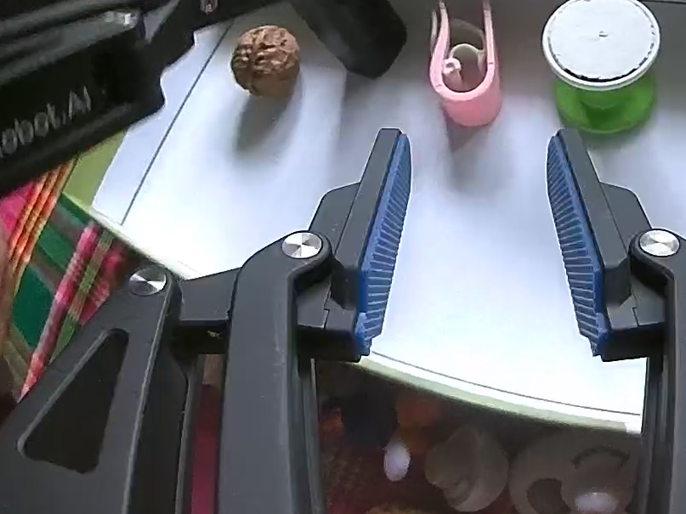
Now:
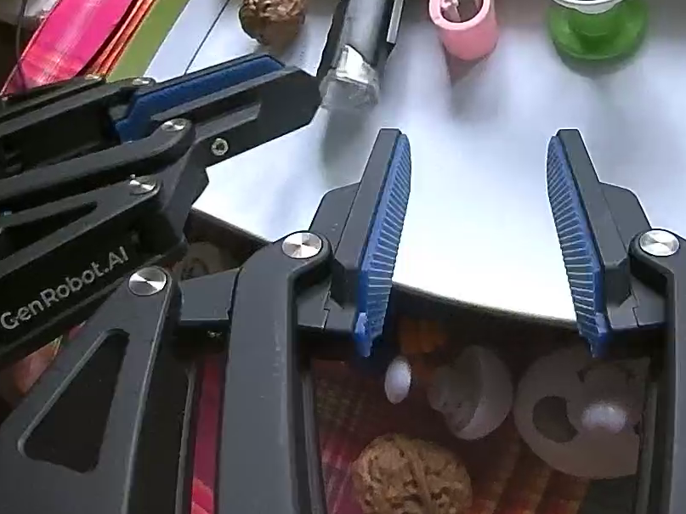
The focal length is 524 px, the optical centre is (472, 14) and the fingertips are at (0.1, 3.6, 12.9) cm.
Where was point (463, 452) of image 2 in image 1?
out of view
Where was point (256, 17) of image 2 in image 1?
[248, 70]
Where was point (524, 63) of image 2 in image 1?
[527, 132]
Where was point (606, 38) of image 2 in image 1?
[613, 111]
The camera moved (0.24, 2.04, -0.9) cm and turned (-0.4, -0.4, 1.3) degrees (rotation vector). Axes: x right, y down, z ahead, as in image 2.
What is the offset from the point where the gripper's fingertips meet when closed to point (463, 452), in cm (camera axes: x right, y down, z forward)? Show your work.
Match in image 1: out of view, so can't triangulate
Estimated depth ≈ 10.4 cm
Right of the camera ≈ -0.3 cm
Down from the camera ≈ 11.8 cm
Offset = (right, down, depth) − fingertips = (-0.3, 11.8, 10.4) − (0.1, 3.6, 12.9) = (-0.4, 8.2, -2.5) cm
Is that point where the fingertips would close? no
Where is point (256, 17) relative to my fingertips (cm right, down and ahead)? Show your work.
Match in image 1: (248, 70)
Lens distortion: noticeable, but triangulation still works here
With the camera's turn undone = (248, 70) rotated by (0.4, 0.4, -1.3) degrees = (254, 71)
Disparity in y = 71 − 17 = 54 px
Pixels from centre = 71 − 14 = 57 px
Depth = (focal length × move down − pixels from centre × move ahead) / disparity = (524 × 2.04 − 57 × (-0.9)) / 54 = (1068.96 − (-51.3)) / 54 = 1120.26 / 54 = 20.7 cm
Right of the camera ≈ -9.1 cm
Down from the camera ≈ 0.1 cm
Offset = (right, down, depth) − fingertips = (-9.1, 0.1, 20.7) − (0.1, 3.6, 12.9) = (-9.2, -3.5, 7.8) cm
Is that point where the fingertips would close? no
